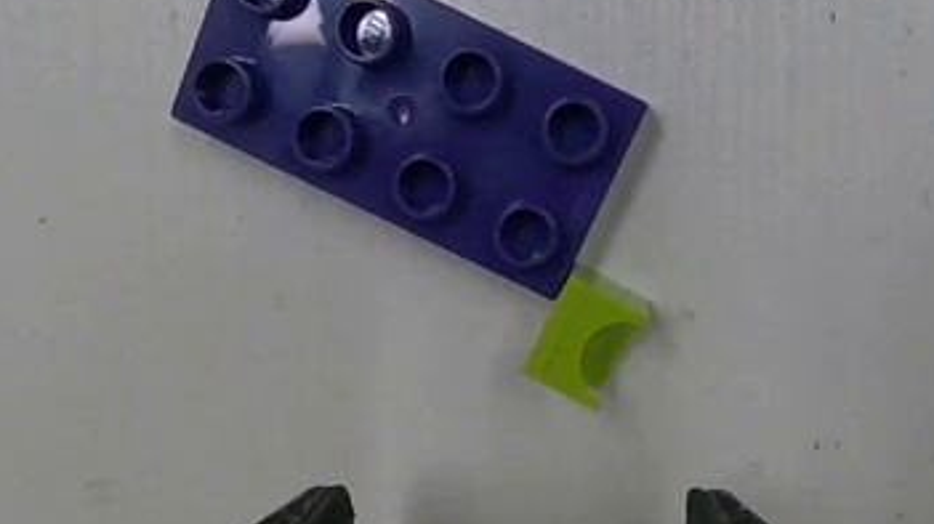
**If the purple lego seen at (336,73) were knocked directly away from the lime green lego seen at (594,317), would it slide toward the right or left edge of the picture?**
left

**Suppose the robot's fingers can barely span the purple lego seen at (336,73). Would they span the lime green lego seen at (594,317)?**
yes

**If a strip of tape covers one side edge of the picture far enough to hide the purple lego seen at (336,73) but not the lime green lego seen at (594,317), which edge is it on: right or left?**
left

**Suppose the right arm holds the purple lego seen at (336,73) and the left arm holds the lime green lego seen at (594,317), each across its width. Which arm has its fingers farther apart, right arm or left arm?**
right arm

